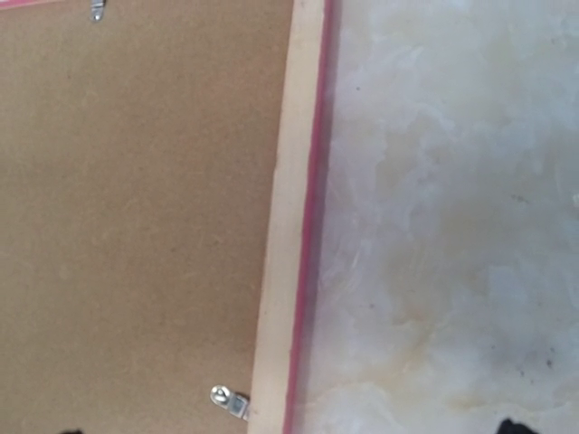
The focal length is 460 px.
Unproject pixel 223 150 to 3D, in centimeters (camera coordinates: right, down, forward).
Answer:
(-2.7, -2.9, 20.0)

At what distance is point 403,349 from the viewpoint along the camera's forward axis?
7.21 inches

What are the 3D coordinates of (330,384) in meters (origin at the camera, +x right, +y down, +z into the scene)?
(0.019, 0.070, 0.186)

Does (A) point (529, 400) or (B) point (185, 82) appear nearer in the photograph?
(A) point (529, 400)

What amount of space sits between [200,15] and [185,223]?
10.4cm

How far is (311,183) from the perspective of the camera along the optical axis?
0.199m

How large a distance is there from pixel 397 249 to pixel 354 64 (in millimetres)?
88

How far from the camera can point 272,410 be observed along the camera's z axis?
183mm

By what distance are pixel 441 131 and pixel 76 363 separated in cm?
19.5

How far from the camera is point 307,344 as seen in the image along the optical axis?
0.626 ft

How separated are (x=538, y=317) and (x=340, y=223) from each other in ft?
0.305

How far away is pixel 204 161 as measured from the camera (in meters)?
0.200

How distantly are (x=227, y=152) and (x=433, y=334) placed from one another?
0.117m

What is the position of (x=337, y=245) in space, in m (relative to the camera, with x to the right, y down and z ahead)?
(0.023, 0.012, 0.195)

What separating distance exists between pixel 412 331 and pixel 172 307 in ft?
0.331

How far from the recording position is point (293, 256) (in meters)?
0.191

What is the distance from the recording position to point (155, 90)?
211 millimetres

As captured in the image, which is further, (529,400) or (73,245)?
(73,245)

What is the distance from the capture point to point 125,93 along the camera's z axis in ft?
0.703

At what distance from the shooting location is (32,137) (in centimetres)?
22.1

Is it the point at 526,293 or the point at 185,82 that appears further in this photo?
the point at 185,82
